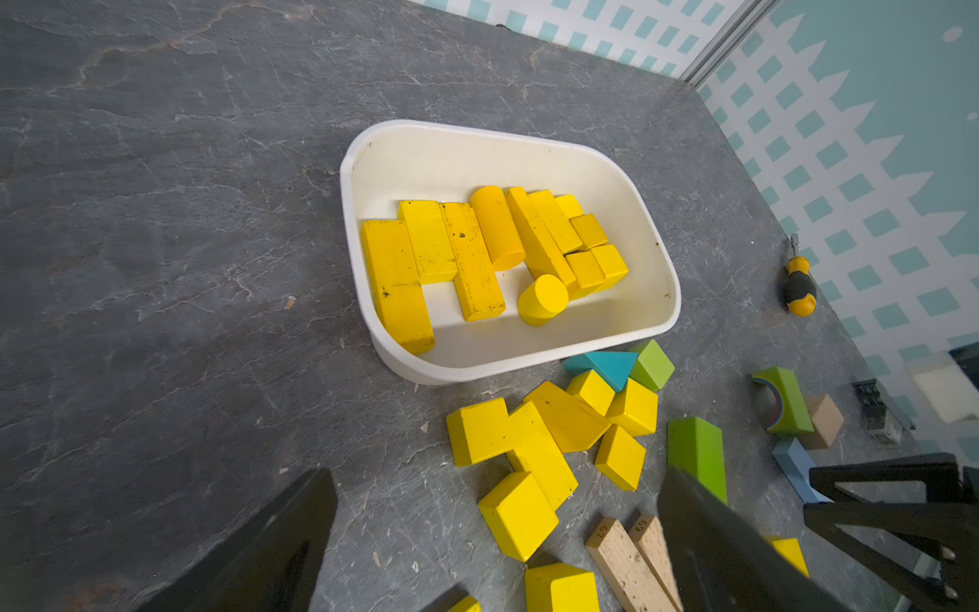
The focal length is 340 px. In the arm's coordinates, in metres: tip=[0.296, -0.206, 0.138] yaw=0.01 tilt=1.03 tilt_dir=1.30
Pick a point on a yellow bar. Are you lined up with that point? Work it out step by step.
Yellow bar: pixel (395, 287)
Going straight down, the gripper lands at: (403, 494)
Gap right in the image ≈ -0.022 m
Gap up in the image ≈ 0.111 m
Image right, in the arm's axes = (cos(yaw), sin(yaw)) = (cos(0.01), sin(0.01)) = (1.000, 0.010)
Image up, in the arm's axes = (-sin(yaw), cos(yaw)) = (-0.010, 1.000)
Move = gap right * image right + gap up * image up = -0.022 * (1.000, 0.010) + 0.111 * (-0.010, 1.000) = (-0.023, 0.111) m
Goal = tip + move = (0.296, -0.206) + (-0.023, 0.111) = (0.273, -0.095) m
Length of the move = sqrt((-0.023)^2 + 0.111^2) = 0.113 m
Lined up (within 0.02 m)? 0.113 >= 0.02, so no
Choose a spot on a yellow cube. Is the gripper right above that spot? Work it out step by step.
Yellow cube: pixel (481, 428)
Going straight down, the gripper lands at: (403, 494)
Gap right in the image ≈ 0.036 m
Gap up in the image ≈ 0.032 m
Image right, in the arm's axes = (cos(yaw), sin(yaw)) = (cos(0.01), sin(0.01)) = (1.000, 0.010)
Image up, in the arm's axes = (-sin(yaw), cos(yaw)) = (-0.010, 1.000)
Move = gap right * image right + gap up * image up = 0.036 * (1.000, 0.010) + 0.032 * (-0.010, 1.000) = (0.036, 0.032) m
Goal = tip + move = (0.296, -0.206) + (0.036, 0.032) = (0.332, -0.174) m
Length of the move = sqrt(0.036^2 + 0.032^2) = 0.048 m
Lined up (within 0.02 m)? 0.048 >= 0.02, so no
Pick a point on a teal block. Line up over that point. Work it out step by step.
Teal block: pixel (613, 364)
Going straight down, the gripper lands at: (403, 494)
Gap right in the image ≈ 0.145 m
Gap up in the image ≈ 0.082 m
Image right, in the arm's axes = (cos(yaw), sin(yaw)) = (cos(0.01), sin(0.01)) = (1.000, 0.010)
Image up, in the arm's axes = (-sin(yaw), cos(yaw)) = (-0.010, 1.000)
Move = gap right * image right + gap up * image up = 0.145 * (1.000, 0.010) + 0.082 * (-0.010, 1.000) = (0.144, 0.083) m
Goal = tip + move = (0.296, -0.206) + (0.144, 0.083) = (0.440, -0.123) m
Length of the move = sqrt(0.144^2 + 0.083^2) = 0.166 m
Lined up already (within 0.02 m)? 0.166 >= 0.02, so no
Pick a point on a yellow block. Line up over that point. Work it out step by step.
Yellow block: pixel (477, 287)
Going straight down, the gripper lands at: (403, 494)
Gap right in the image ≈ 0.035 m
Gap up in the image ≈ 0.125 m
Image right, in the arm's axes = (cos(yaw), sin(yaw)) = (cos(0.01), sin(0.01)) = (1.000, 0.010)
Image up, in the arm's axes = (-sin(yaw), cos(yaw)) = (-0.010, 1.000)
Move = gap right * image right + gap up * image up = 0.035 * (1.000, 0.010) + 0.125 * (-0.010, 1.000) = (0.034, 0.125) m
Goal = tip + move = (0.296, -0.206) + (0.034, 0.125) = (0.330, -0.081) m
Length of the move = sqrt(0.034^2 + 0.125^2) = 0.130 m
Lined up already (within 0.02 m)? 0.130 >= 0.02, so no
